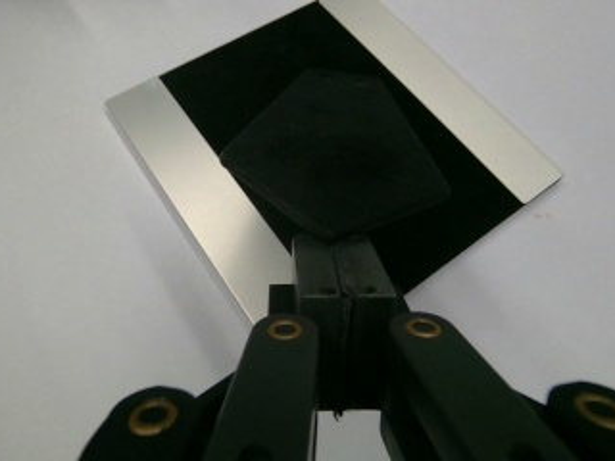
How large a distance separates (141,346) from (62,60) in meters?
0.159

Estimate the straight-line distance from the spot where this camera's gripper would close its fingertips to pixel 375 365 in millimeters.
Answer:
38

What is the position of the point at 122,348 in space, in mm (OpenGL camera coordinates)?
(-74, -47, -163)

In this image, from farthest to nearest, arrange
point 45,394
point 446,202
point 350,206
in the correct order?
point 446,202
point 45,394
point 350,206

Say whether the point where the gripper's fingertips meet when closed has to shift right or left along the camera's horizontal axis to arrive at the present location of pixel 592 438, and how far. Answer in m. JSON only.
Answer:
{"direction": "right", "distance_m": 0.031}

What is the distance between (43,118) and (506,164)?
22.8 cm

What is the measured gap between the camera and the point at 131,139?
197 millimetres

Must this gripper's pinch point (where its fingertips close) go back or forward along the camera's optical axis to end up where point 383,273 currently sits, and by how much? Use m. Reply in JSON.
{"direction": "back", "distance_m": 0.025}

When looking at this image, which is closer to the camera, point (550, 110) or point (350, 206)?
point (350, 206)

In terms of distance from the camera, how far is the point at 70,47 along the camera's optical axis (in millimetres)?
219

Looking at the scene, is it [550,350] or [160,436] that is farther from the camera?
[550,350]

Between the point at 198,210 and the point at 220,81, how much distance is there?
73 millimetres

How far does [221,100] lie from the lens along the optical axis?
20.7cm

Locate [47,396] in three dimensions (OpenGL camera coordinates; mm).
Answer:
(-99, -63, -154)

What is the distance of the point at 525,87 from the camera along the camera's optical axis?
0.745 feet

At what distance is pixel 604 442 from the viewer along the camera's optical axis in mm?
52

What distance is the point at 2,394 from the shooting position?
0.153m

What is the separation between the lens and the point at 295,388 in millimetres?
58

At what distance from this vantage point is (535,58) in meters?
0.236

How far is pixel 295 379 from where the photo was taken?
0.060m

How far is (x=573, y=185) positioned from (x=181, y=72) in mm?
203

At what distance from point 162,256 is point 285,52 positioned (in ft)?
0.410

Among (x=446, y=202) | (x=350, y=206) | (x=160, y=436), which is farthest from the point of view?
(x=446, y=202)

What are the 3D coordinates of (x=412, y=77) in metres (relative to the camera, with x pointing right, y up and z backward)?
(0.055, 0.081, -0.223)

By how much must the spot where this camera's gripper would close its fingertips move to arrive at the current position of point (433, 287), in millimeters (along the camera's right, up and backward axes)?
(49, -18, -69)

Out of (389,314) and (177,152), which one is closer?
(389,314)

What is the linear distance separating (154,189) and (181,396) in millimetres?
147
